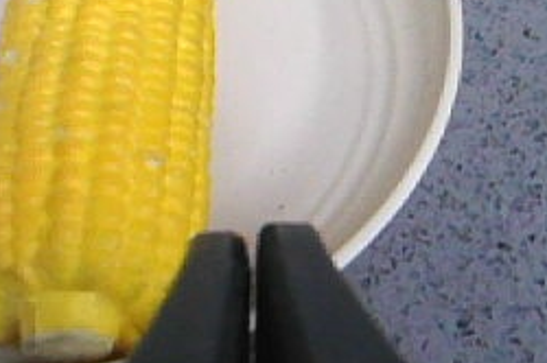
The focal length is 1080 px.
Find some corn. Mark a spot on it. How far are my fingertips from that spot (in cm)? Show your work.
Where the fingertips would meet: at (252, 291), depth ~ 12.0 cm
Corn: at (86, 200), depth ~ 20.6 cm
Ahead = object depth - fingertip depth = 20.6 - 12.0 = 8.6 cm
Right of the fingertips ~ -3.1 cm
Down from the fingertips ~ 0.4 cm
Straight-line distance = sqrt(ahead**2 + right**2 + down**2) = sqrt(8.6**2 + (-3.1)**2 + 0.4**2) = 9.2 cm
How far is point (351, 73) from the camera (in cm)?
26.7
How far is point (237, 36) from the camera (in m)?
0.278
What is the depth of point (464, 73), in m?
0.282
